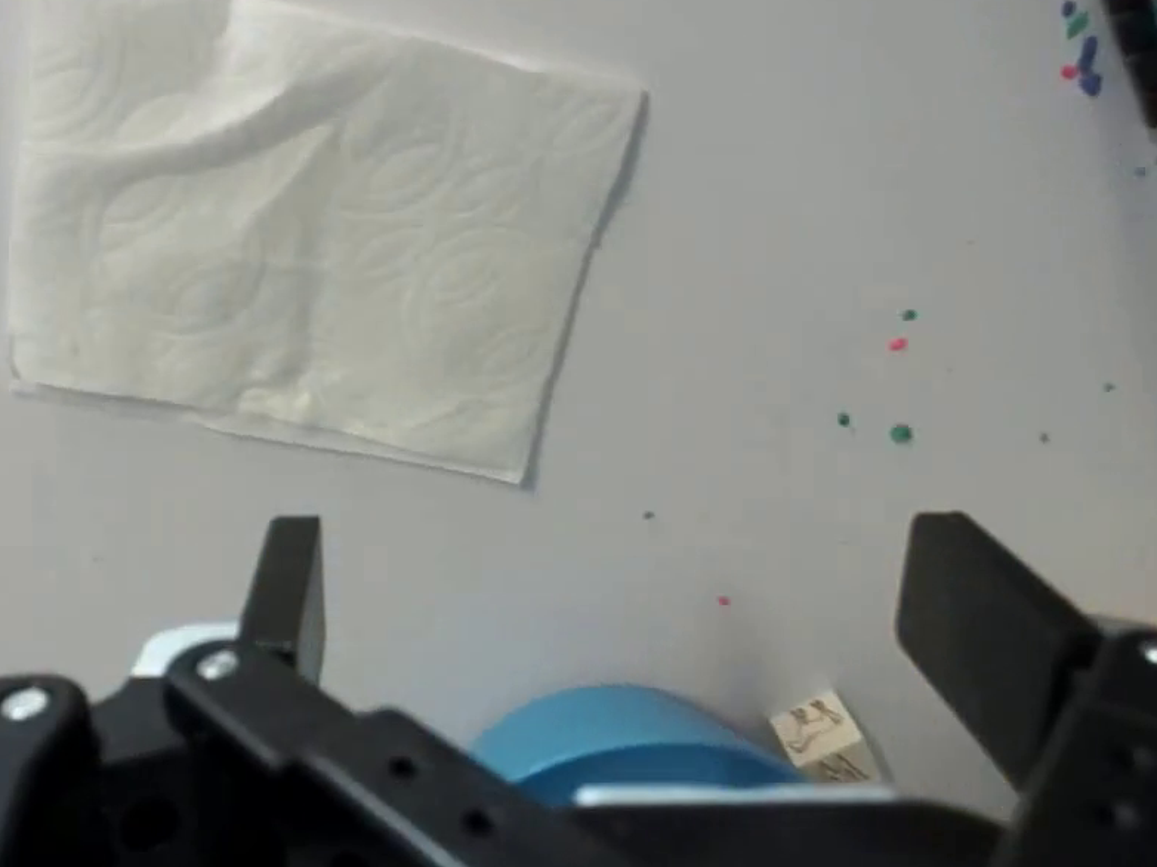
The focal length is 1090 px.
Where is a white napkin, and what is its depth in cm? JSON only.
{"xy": [315, 184], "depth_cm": 33.9}
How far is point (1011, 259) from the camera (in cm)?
37.3
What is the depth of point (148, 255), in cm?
34.6
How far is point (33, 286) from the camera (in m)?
0.348
